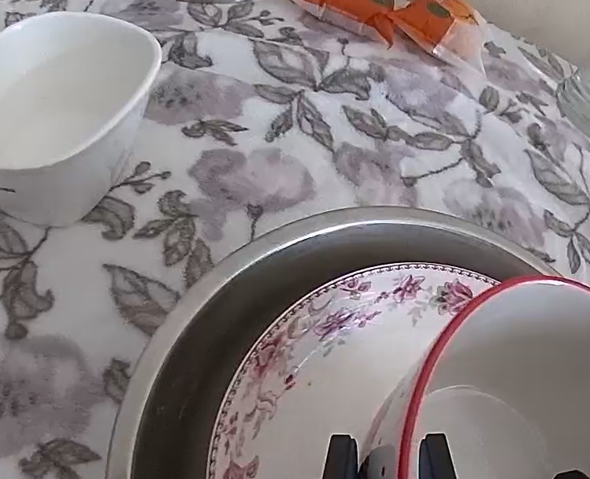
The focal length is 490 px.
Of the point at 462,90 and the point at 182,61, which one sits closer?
the point at 182,61

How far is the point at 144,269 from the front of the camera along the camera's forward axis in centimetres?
22.7

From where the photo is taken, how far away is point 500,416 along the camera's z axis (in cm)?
15.2

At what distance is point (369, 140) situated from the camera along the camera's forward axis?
30.5 cm

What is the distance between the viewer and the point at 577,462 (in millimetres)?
138

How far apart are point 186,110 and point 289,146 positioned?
6.8 centimetres

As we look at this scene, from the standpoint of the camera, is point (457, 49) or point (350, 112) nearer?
point (350, 112)

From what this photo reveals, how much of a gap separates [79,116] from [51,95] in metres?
0.026

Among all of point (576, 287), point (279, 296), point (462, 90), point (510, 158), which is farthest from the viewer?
point (462, 90)

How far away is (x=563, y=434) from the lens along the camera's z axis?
5.67 inches

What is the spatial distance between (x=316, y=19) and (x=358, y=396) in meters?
0.310

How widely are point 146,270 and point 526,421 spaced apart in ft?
0.592

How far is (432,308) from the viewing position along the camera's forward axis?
0.197 metres

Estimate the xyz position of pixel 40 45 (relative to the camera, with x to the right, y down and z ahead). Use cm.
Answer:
(-14.7, -11.4, 23.2)

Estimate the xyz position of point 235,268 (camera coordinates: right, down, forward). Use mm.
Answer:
(-21, 10, 171)

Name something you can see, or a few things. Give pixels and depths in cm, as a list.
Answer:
- square white bowl (46, 113): 26.0 cm
- pink-flowered plate (306, 381): 17.6 cm
- round metal tray (194, 335): 15.7 cm
- red-rimmed white bowl (550, 407): 14.7 cm

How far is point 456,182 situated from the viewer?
30.5cm

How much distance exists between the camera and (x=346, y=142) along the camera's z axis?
0.983ft
